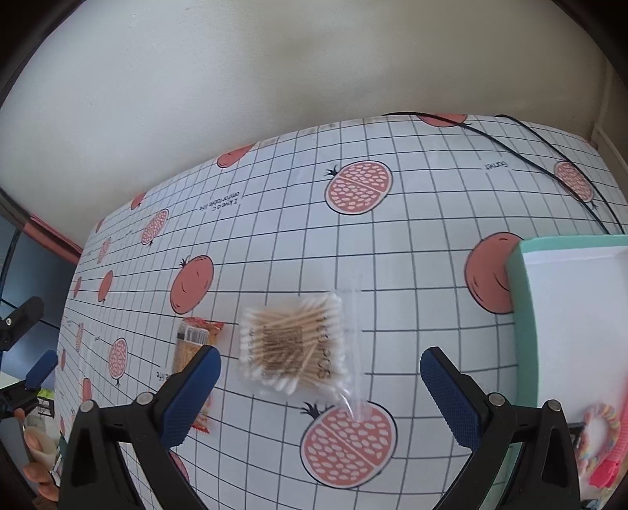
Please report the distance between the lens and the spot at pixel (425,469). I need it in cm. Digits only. 10.8
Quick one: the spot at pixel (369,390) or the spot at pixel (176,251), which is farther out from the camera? spot at pixel (176,251)
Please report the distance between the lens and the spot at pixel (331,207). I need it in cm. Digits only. 21.3
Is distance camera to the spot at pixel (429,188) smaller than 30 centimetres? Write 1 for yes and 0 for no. 1
